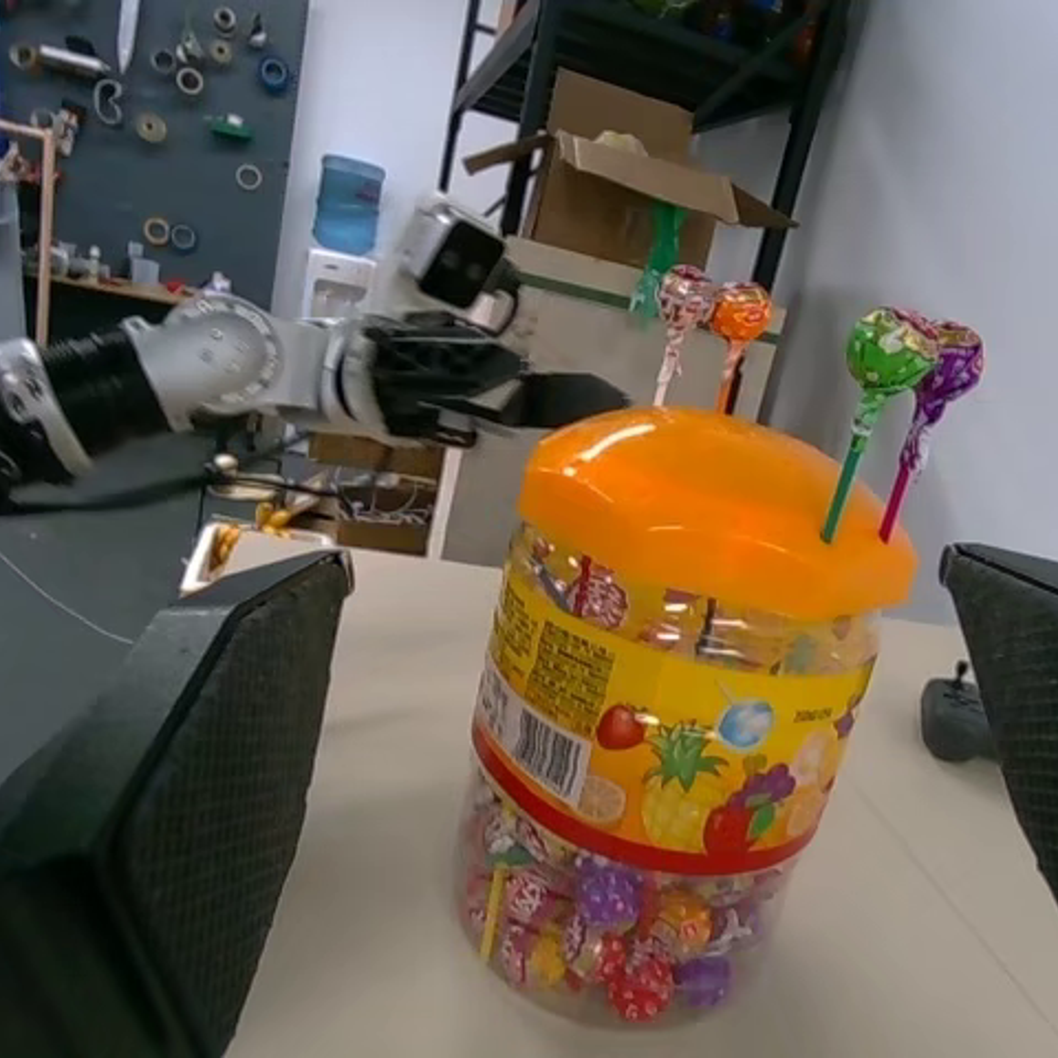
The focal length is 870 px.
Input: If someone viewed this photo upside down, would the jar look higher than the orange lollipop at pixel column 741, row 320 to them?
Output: yes
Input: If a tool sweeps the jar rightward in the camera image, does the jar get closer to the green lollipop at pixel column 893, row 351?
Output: yes
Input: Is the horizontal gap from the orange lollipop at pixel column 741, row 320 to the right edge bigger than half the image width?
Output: no
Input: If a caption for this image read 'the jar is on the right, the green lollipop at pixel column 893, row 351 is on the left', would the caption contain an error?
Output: yes
